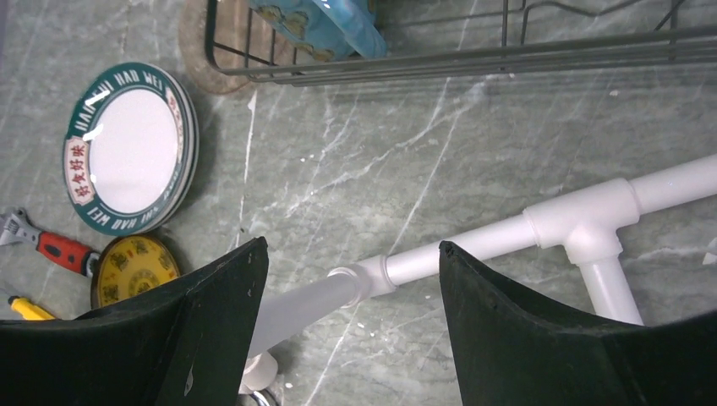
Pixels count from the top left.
Would you be wrong to say the dark yellow-centred plate at x=135, y=264 is in neither the centre nor the left of the picture? -> yes
If a printed copy of the photo were rotated by 180 degrees twice, where would the dark yellow-centred plate at x=135, y=264 be, right or left? -> left
In standard image coordinates, is the x value of the dish rack at x=533, y=48 greater than half the image width? -> yes
